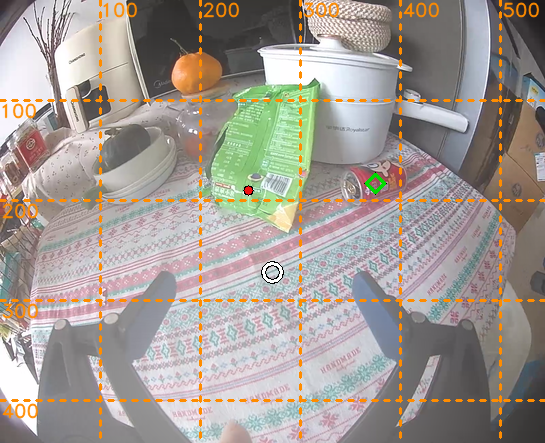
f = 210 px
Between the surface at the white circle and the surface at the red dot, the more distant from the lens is the surface at the red dot.
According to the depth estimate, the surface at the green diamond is 0.221m from the camera.
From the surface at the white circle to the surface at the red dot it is 0.102m.
